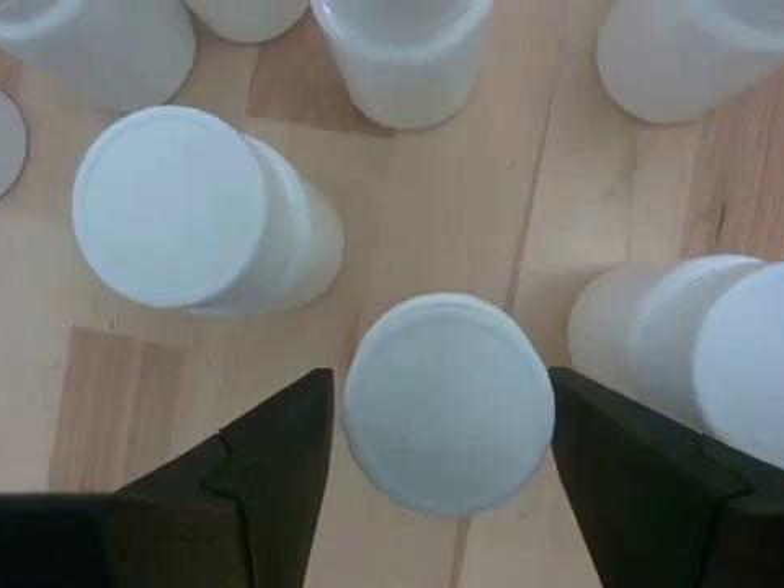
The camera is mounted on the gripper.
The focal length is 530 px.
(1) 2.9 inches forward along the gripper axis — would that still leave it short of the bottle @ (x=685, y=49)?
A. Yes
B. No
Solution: B
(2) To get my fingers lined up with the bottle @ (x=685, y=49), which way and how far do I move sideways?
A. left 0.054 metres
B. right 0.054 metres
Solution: B
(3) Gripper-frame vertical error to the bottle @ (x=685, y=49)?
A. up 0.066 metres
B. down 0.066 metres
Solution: A
